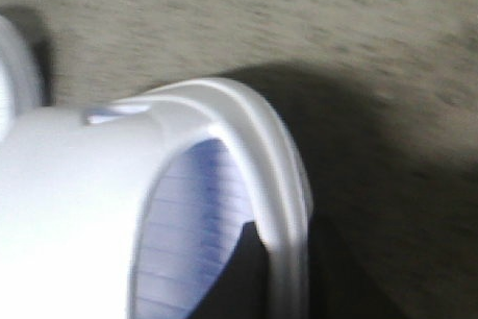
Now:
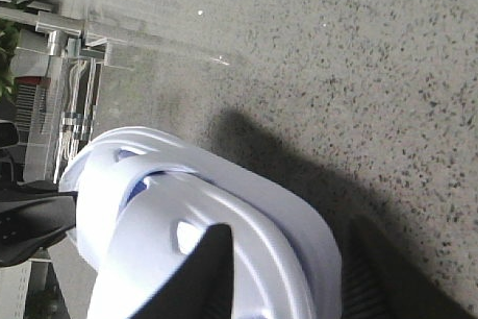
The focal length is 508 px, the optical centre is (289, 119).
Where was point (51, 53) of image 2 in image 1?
out of view
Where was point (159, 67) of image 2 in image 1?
out of view
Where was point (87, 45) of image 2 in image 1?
out of view
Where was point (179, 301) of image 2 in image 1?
on the gripper
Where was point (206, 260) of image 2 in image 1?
on the gripper
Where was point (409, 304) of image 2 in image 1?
on the gripper
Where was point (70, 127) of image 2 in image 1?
out of view
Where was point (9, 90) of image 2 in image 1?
out of view
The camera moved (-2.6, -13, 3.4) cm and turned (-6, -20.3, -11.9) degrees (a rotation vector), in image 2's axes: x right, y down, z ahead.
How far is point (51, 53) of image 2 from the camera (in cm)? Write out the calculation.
In image 1: out of view, so can't triangulate
Estimated depth ≈ 110.0 cm
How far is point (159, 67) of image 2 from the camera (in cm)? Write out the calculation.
In image 1: out of view, so can't triangulate
Estimated depth ≈ 57.7 cm
